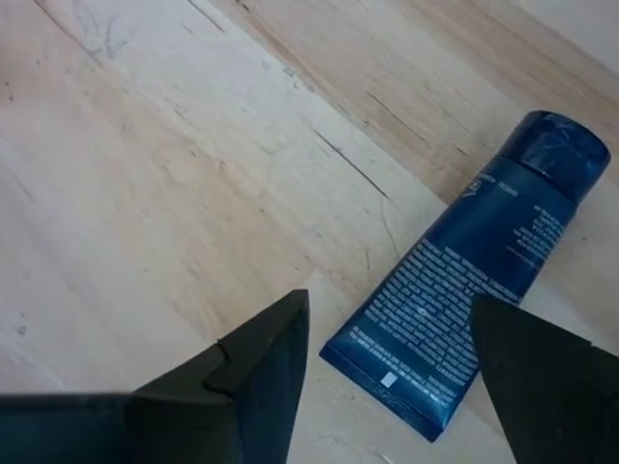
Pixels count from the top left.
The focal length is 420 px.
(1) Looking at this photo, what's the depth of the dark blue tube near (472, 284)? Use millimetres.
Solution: 127
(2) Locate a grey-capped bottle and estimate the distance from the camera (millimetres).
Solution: No grey-capped bottle in this image
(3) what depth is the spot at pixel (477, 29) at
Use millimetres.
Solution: 168
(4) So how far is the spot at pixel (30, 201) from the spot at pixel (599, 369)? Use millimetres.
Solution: 207
